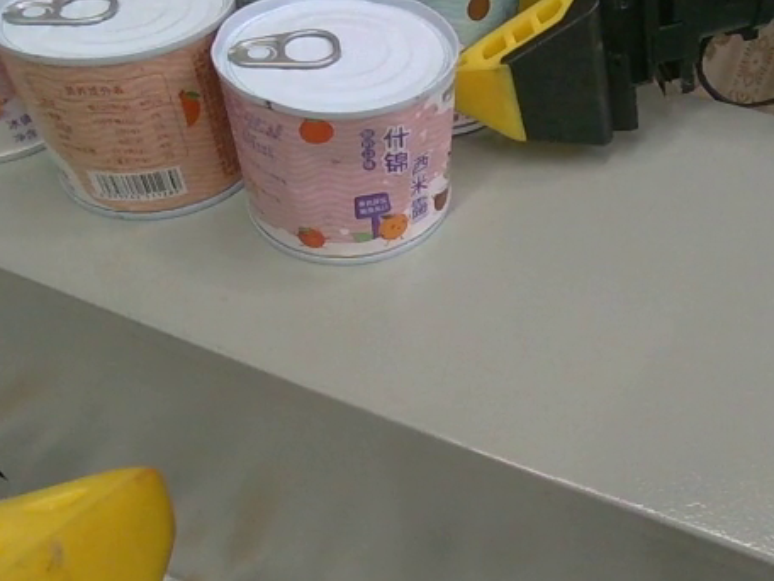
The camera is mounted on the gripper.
Input: On which side, left or right, of the fingers is the pink-labelled can at [338, 118]?
Output: Left.
Input: Along the gripper's forward direction, how far do the fingertips have left to the pink-labelled can at [338, 118]?
Output: Roughly 11.1 centimeters.
Input: up or down in the picture so the gripper points at the pink-labelled can at [338, 118]
Output: Up.
